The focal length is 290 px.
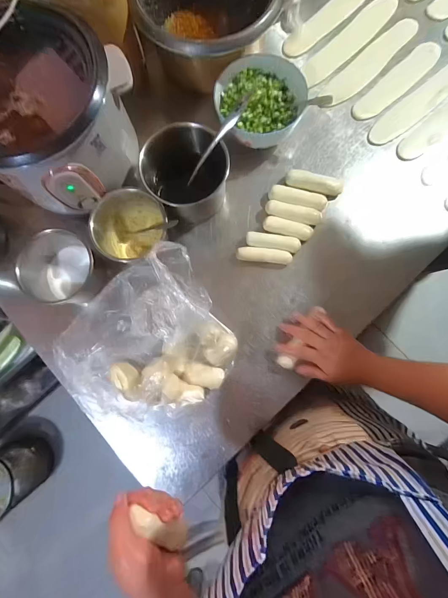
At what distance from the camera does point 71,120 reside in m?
0.441

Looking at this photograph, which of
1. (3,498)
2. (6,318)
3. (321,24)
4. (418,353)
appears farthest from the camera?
(418,353)

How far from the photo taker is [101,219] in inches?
22.31

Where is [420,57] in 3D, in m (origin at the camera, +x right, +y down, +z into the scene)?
(0.425, -0.522, 0.632)

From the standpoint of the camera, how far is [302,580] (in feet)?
0.628

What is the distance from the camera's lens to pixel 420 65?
62.8 centimetres

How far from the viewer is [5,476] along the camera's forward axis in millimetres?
1117

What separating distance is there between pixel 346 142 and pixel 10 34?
592 millimetres

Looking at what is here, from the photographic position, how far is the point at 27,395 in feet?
3.762

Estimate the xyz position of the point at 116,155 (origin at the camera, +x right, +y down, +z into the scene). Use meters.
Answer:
(-0.201, -0.268, 0.545)

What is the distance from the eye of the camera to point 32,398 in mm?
1164

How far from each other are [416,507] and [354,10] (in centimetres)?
93.4

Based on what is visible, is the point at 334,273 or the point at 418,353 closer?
the point at 334,273

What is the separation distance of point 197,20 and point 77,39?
0.349m

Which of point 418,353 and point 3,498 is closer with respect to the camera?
point 3,498

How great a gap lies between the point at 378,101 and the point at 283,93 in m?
0.204

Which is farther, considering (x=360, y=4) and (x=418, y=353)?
(x=418, y=353)

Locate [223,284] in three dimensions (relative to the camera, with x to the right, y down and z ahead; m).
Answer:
(0.000, -0.031, 0.639)

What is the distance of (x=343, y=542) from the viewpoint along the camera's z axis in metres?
0.192

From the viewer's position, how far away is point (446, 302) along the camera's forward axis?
1.614m

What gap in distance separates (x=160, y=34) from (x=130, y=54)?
0.116 meters

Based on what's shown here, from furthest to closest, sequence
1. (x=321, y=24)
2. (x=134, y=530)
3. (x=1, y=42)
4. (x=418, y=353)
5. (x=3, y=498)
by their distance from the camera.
1. (x=418, y=353)
2. (x=3, y=498)
3. (x=321, y=24)
4. (x=1, y=42)
5. (x=134, y=530)

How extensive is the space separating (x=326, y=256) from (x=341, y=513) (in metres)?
0.436
